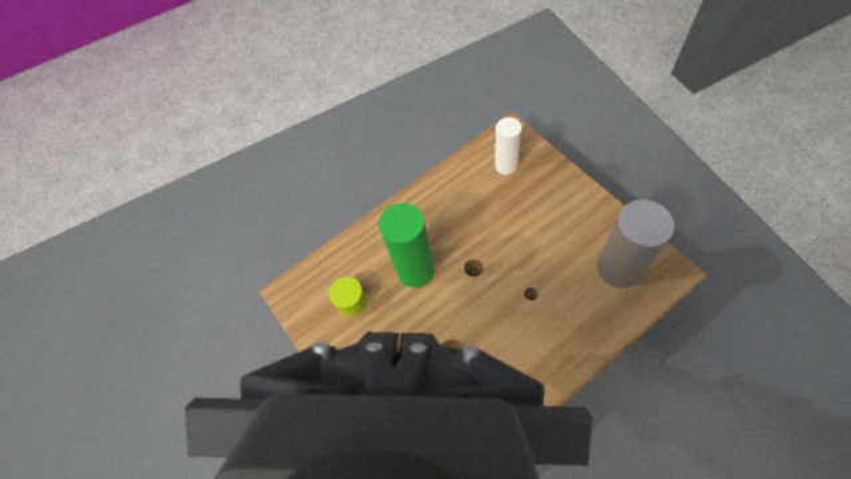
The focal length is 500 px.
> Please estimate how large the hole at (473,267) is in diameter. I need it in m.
0.010
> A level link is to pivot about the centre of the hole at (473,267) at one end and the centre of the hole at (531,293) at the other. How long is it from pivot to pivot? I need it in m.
0.030
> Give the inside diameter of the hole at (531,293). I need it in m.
0.007
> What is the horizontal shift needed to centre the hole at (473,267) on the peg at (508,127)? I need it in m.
0.064
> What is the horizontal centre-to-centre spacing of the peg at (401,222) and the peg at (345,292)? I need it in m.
0.035
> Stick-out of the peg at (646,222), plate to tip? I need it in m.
0.044
